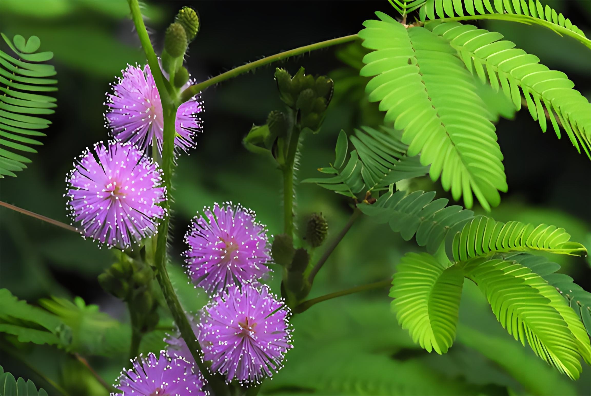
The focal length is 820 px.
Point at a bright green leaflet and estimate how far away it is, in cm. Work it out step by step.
Location: (434, 107)
Edge pixels: (377, 13), (498, 204)
Span in the image = √((498 - 377)² + (204 - 13)²) = 226 px
Real span ≈ 3.8 cm
Depth = focal length · real span / span in the image = 820 · 3.8 / 226 = 13.8 cm
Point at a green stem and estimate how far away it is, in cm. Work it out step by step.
Location: (260, 63)
Edge pixels: (180, 96), (356, 34)
Span in the image = √((356 - 180)² + (96 - 34)²) = 187 px
Real span ≈ 3.7 cm
Depth = focal length · real span / span in the image = 820 · 3.7 / 187 = 16.2 cm
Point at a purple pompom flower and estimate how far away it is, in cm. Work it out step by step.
Location: (115, 195)
Edge pixels: (98, 142), (131, 242)
Span in the image = √((131 - 98)² + (242 - 142)²) = 105 px
Real span ≈ 2.2 cm
Depth = focal length · real span / span in the image = 820 · 2.2 / 105 = 17.2 cm
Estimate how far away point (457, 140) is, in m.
0.137
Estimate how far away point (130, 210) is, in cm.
16.8
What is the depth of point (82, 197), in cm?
16.8
